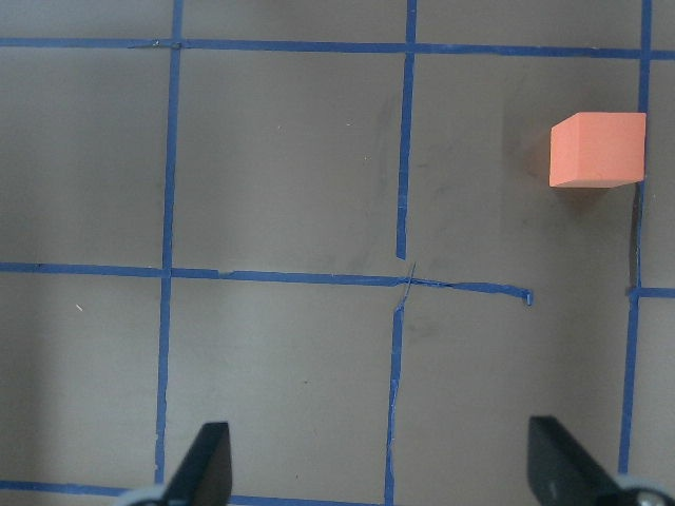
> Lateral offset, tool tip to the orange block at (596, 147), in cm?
21.4 centimeters right.
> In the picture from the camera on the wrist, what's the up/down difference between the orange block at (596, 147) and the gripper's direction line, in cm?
12.4 centimeters up.
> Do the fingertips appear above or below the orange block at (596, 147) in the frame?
Below.
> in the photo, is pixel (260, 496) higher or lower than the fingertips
Lower.
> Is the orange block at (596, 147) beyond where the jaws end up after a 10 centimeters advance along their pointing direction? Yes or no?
Yes.
